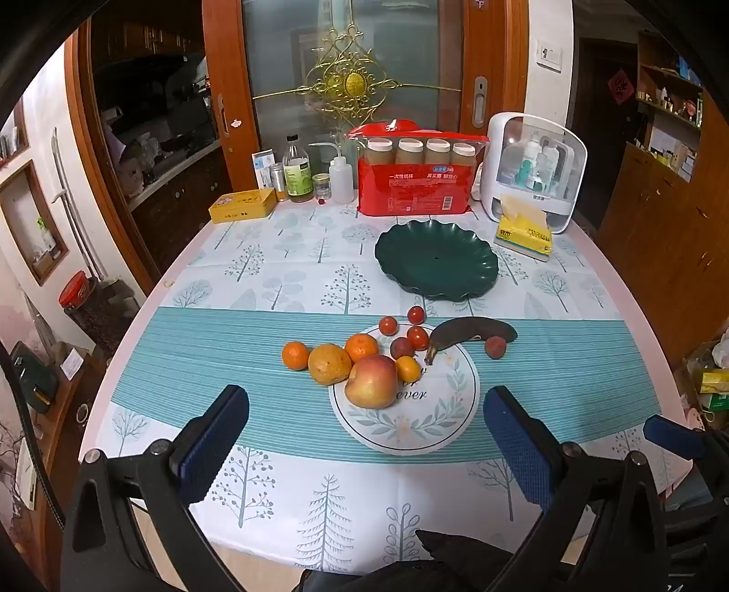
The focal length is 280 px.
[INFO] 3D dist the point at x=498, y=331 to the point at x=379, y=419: 0.218 m
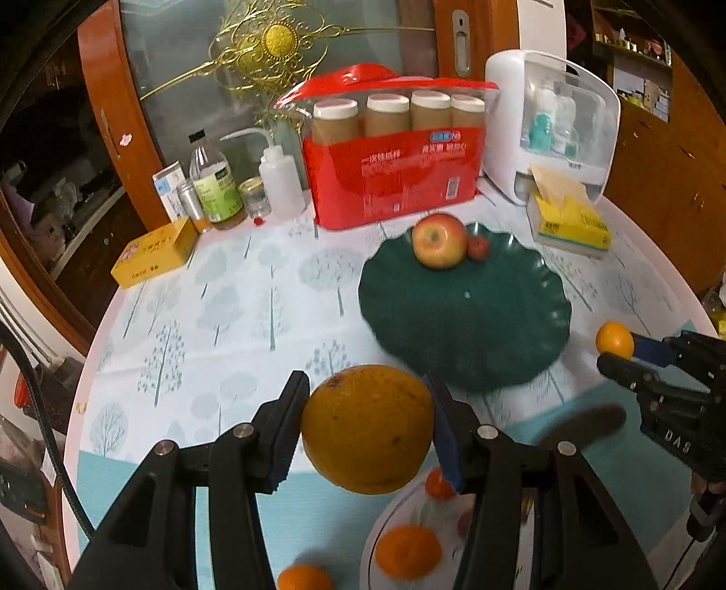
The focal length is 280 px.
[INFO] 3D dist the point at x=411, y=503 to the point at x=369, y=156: 0.373 m
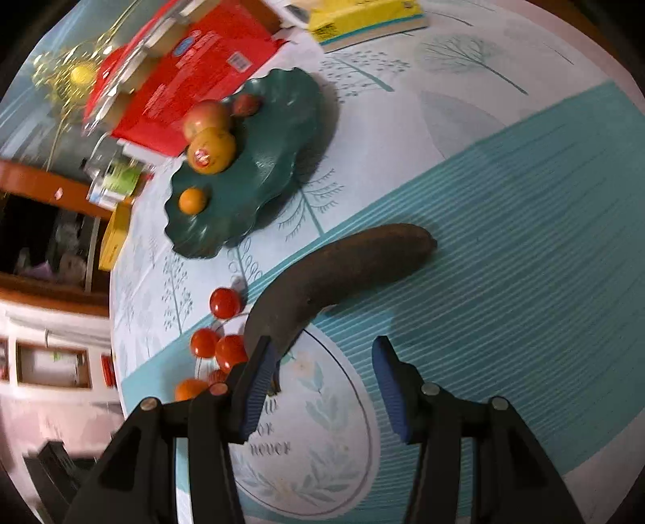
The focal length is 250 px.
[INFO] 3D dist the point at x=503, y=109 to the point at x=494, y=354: 0.170 m
